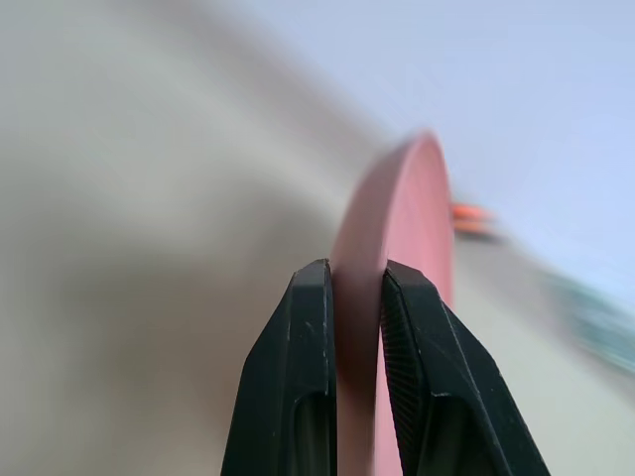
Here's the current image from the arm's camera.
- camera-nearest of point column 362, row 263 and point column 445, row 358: point column 445, row 358
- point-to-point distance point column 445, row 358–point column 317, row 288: 1 inch
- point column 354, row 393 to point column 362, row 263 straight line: 1 inch
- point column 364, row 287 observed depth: 3 inches
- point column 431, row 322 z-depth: 3 inches
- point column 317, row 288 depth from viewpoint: 3 inches
